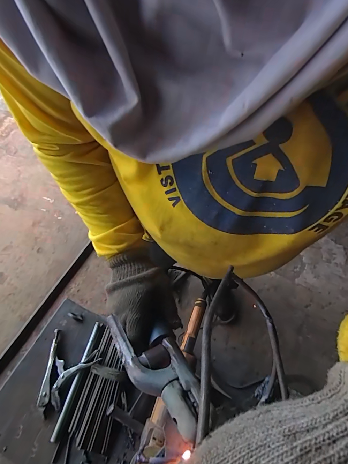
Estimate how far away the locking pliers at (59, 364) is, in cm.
57.8
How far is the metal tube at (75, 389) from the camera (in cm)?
57.8
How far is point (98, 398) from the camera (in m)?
0.562
